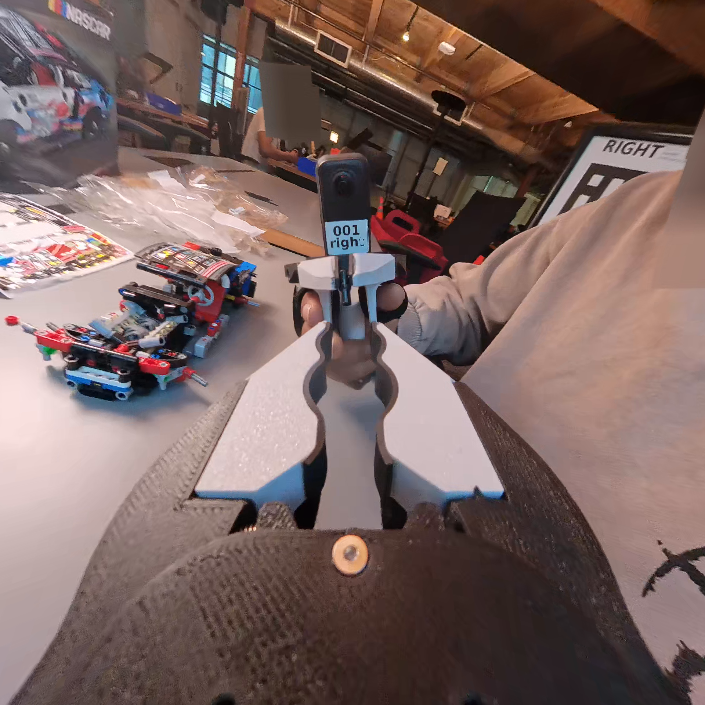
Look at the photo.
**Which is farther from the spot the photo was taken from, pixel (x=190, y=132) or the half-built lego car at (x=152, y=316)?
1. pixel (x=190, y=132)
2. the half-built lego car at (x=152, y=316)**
1. pixel (x=190, y=132)

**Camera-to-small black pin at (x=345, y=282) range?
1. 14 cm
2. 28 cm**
1. 14 cm

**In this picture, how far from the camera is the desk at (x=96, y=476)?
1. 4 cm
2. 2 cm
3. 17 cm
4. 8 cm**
3. 17 cm

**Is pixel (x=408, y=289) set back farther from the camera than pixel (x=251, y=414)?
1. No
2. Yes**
2. Yes

